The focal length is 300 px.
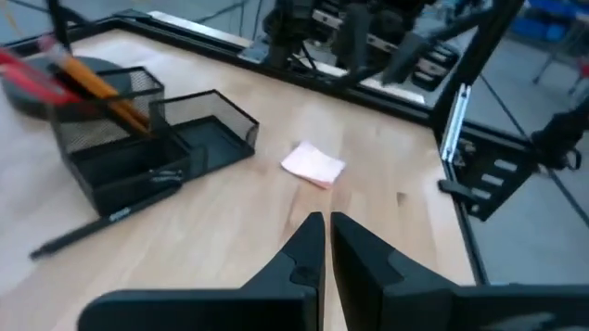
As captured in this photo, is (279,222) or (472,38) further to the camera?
(472,38)

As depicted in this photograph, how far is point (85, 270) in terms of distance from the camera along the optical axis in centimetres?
25.2

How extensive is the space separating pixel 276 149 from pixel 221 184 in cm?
11.2

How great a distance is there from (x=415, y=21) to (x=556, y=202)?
247.0 cm

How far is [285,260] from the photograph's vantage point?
0.227 ft

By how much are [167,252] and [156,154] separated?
12.9 centimetres

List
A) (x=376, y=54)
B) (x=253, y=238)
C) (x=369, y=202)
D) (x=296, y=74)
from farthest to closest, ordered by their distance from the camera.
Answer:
(x=296, y=74), (x=369, y=202), (x=376, y=54), (x=253, y=238)

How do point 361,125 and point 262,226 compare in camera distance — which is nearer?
point 262,226

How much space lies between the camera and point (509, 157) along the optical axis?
0.613 meters

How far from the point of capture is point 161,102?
33.3 centimetres

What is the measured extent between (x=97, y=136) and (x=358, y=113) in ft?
1.471

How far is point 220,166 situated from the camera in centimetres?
38.7

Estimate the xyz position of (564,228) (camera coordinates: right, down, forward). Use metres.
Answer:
(1.706, 0.399, 1.862)

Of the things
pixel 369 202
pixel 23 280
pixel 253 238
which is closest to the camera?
pixel 23 280

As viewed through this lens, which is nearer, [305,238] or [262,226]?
[305,238]

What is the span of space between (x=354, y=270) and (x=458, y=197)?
1.487 feet

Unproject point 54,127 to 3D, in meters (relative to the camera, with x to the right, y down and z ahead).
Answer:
(-0.230, -0.036, 0.286)

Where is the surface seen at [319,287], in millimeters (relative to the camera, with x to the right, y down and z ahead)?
(5, 25, 62)

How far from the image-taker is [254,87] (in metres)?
0.586

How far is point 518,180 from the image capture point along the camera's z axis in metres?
0.632

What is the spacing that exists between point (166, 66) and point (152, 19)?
205 millimetres

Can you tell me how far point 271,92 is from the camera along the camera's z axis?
58.7cm

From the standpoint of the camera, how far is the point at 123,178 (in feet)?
1.108
